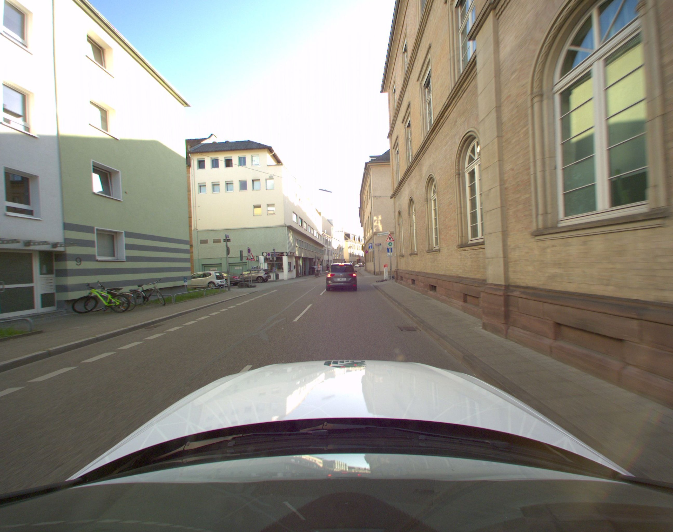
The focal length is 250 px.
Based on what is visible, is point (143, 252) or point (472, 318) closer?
point (472, 318)

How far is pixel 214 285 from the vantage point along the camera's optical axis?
59.6 feet

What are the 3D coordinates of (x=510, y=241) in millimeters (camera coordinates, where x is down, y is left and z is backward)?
(-400, -3004, -4484)

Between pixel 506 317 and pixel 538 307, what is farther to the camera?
pixel 506 317

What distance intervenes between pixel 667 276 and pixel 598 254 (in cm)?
65

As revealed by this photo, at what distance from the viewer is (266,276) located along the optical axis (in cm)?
2633

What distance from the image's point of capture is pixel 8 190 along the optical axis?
25.5ft

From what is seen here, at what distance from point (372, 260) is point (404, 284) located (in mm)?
18063

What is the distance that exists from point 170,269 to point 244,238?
15922 millimetres

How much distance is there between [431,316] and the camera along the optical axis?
669 centimetres

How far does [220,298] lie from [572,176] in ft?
47.7

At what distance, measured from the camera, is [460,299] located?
709cm

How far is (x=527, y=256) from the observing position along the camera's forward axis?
410 centimetres

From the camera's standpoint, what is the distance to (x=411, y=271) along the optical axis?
13.3 m

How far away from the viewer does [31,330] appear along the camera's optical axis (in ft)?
21.3

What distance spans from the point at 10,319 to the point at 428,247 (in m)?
13.0

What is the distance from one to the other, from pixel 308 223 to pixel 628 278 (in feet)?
146

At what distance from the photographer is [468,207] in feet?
23.1

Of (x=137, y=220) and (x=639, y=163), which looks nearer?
(x=639, y=163)

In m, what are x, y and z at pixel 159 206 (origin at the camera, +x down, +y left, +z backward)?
(-3.14, 10.03, -13.89)

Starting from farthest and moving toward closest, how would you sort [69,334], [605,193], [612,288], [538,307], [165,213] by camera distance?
[165,213] > [69,334] > [538,307] > [605,193] > [612,288]

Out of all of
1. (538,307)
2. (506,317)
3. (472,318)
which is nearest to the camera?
(538,307)

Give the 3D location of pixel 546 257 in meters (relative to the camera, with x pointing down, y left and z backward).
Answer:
(-0.10, -3.04, -3.72)
